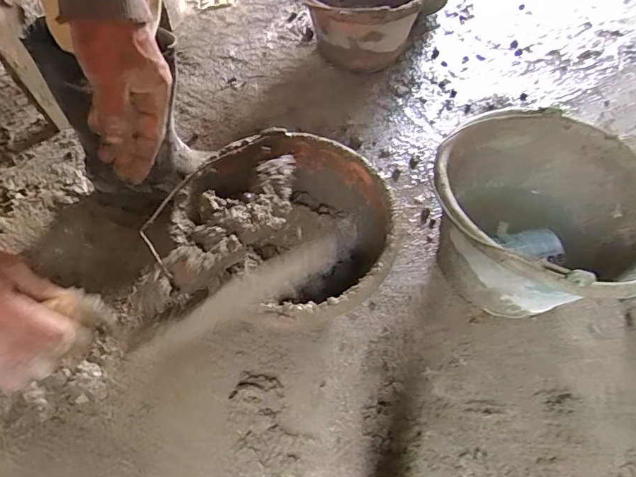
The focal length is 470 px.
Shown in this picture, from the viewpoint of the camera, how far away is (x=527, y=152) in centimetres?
66.0

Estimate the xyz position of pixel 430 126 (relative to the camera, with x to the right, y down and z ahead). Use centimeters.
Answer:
(19.4, -19.4, 83.4)

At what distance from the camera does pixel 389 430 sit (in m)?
0.55

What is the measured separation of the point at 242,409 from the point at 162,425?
3.71 inches

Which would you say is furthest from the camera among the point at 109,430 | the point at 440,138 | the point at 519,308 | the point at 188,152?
the point at 440,138

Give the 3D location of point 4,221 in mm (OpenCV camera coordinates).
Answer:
(-457, -24, 647)

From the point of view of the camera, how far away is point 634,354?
24.76 inches

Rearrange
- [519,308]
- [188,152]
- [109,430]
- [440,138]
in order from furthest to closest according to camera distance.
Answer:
[440,138], [188,152], [519,308], [109,430]

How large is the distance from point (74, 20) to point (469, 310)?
21.66 inches

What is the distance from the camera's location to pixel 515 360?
1.976 feet

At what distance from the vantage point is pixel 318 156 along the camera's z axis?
1.874ft

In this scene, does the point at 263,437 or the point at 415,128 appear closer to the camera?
the point at 263,437

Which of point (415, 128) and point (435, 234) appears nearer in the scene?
point (435, 234)

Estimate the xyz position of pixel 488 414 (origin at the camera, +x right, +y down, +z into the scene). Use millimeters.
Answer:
(198, 206, 565)

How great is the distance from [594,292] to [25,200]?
74.1 centimetres

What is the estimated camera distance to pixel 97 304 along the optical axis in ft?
1.15

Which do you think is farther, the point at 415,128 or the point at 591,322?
the point at 415,128

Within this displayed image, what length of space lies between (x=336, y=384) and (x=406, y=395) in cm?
8.4

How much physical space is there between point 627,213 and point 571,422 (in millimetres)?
260

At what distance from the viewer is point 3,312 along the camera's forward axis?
292mm

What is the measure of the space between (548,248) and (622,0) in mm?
748

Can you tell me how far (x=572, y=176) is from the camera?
652 millimetres

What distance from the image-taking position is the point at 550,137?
63.5 centimetres
